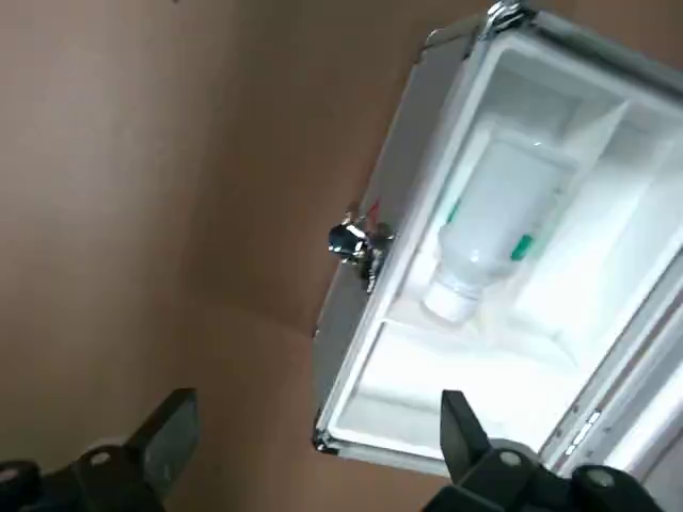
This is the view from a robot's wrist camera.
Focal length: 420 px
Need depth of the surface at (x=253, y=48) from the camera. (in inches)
10.4 inches
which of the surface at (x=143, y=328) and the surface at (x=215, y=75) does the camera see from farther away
the surface at (x=143, y=328)
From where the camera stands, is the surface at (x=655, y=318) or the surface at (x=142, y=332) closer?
the surface at (x=655, y=318)
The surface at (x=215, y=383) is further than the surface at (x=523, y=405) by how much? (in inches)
3.6 inches
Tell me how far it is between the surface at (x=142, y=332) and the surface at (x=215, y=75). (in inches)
8.3 inches
